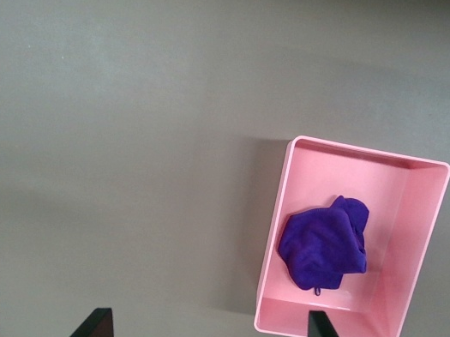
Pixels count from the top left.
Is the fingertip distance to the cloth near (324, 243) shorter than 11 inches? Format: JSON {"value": false}
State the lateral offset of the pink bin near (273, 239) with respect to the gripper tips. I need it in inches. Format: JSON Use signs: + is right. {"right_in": 2.8}
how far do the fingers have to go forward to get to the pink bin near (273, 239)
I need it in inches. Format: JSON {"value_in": 13.6}
